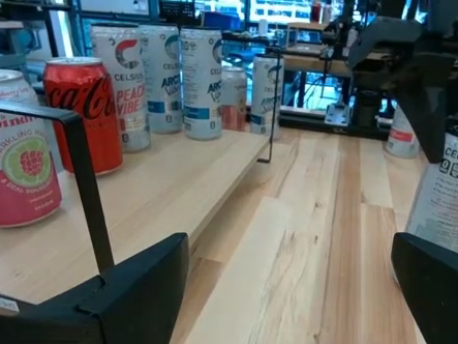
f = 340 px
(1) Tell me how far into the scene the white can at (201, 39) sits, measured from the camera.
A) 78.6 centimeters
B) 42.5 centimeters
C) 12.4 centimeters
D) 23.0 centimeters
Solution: B
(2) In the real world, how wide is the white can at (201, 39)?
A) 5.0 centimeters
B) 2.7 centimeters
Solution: A
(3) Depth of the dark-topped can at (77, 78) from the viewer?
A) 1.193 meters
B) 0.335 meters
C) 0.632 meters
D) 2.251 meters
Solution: B
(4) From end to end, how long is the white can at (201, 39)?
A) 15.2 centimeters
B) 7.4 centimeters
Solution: A
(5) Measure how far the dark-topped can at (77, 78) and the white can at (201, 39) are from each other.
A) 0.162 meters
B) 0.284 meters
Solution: A
